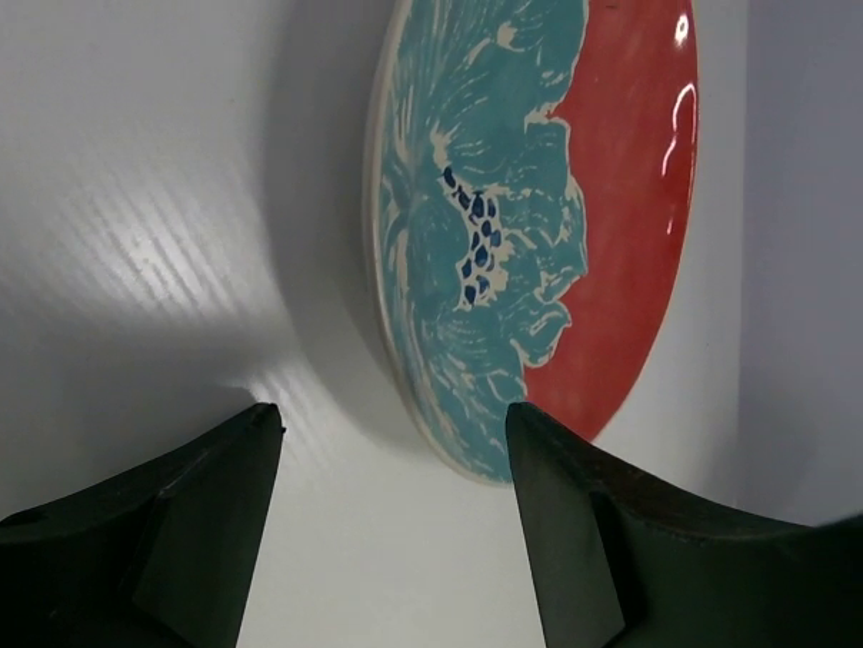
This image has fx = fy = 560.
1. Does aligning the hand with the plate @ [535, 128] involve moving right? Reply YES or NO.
YES
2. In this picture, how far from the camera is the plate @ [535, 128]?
roughly 7.8 inches
